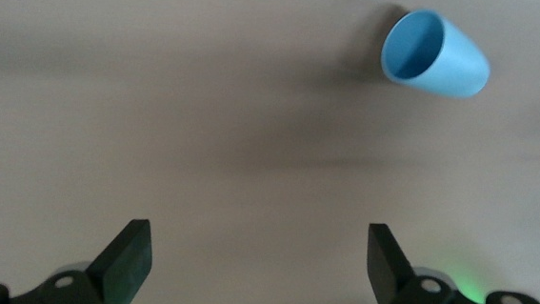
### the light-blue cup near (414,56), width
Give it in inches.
3.0

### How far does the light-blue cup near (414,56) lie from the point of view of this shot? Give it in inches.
15.9

